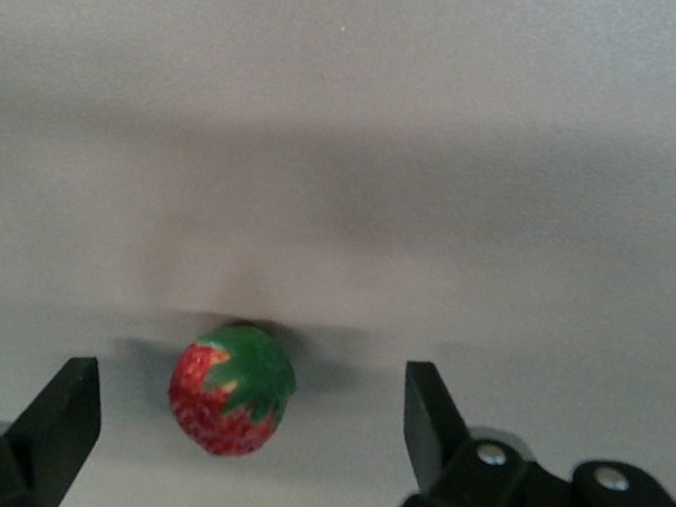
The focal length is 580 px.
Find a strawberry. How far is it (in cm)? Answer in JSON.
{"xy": [234, 379], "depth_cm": 14.3}
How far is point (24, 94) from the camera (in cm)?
14.4
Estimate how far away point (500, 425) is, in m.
0.172
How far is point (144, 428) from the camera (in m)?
0.170
